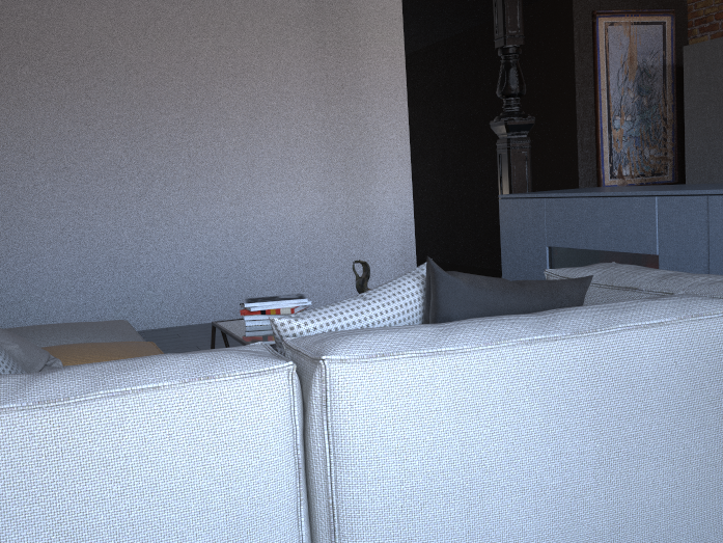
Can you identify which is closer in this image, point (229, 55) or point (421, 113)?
point (229, 55)

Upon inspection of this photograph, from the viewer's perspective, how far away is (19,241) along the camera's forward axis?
250 inches

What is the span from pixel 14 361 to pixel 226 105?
180 inches

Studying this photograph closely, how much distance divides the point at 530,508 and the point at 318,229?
5397 millimetres

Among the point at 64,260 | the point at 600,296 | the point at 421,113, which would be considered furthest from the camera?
the point at 421,113

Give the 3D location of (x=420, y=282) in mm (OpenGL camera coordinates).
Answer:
(139, -28, -2194)

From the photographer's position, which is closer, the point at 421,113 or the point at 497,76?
the point at 497,76

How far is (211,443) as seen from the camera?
1620mm

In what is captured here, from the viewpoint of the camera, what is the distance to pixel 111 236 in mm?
6575

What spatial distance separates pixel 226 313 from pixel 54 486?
5410mm

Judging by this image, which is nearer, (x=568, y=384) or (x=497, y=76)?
(x=568, y=384)

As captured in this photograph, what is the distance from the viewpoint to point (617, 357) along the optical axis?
191 centimetres

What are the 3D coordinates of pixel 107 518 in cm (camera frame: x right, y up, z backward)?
(-44, -42, -154)

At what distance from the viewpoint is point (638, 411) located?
1.91m

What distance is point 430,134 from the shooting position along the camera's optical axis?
34.5 feet

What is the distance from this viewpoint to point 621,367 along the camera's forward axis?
191cm

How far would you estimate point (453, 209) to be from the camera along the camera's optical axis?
33.3ft

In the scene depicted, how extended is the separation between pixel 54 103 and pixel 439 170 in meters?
5.04

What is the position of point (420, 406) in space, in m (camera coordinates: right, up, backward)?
(0.11, -0.26, -1.76)

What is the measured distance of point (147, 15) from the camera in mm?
6564

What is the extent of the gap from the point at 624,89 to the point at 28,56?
4.77 metres

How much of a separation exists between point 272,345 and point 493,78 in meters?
6.37

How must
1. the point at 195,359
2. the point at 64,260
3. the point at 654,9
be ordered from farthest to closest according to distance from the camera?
1. the point at 654,9
2. the point at 64,260
3. the point at 195,359
